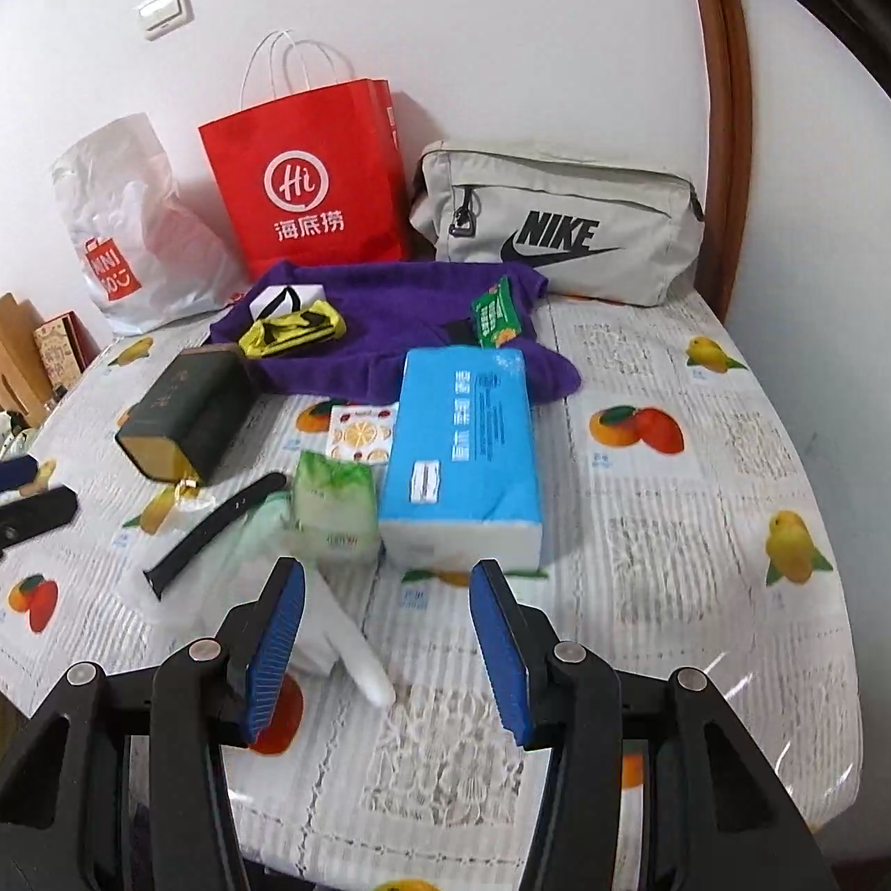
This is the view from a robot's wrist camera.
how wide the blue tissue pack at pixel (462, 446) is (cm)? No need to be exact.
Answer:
8 cm
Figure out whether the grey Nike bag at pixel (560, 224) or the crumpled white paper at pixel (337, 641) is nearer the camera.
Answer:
the crumpled white paper
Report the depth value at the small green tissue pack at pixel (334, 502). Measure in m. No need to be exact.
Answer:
0.27 m
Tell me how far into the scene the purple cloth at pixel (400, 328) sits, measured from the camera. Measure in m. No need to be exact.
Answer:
0.44 m
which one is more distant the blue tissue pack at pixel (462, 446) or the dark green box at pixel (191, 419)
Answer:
the dark green box
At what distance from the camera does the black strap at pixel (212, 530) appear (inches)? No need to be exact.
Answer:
11 in
